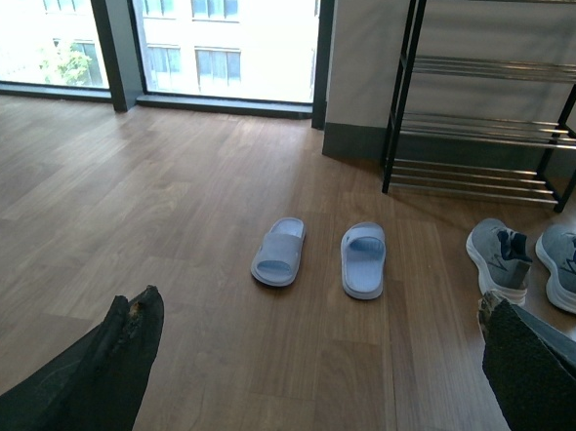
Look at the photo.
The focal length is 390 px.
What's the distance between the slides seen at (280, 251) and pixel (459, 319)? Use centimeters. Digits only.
37.4
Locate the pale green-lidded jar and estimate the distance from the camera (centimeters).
No pale green-lidded jar visible.
